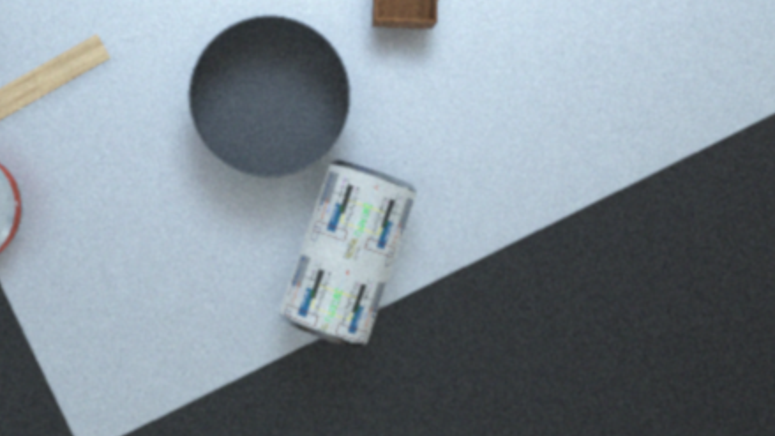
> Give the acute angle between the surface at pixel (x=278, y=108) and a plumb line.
90°
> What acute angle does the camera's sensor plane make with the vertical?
85°
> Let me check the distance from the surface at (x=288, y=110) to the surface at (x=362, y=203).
107 mm
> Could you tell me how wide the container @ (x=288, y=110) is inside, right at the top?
113 mm
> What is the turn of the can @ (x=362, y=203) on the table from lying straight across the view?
71°
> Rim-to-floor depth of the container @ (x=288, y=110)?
45 mm
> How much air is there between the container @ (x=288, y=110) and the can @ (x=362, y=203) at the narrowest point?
7 mm
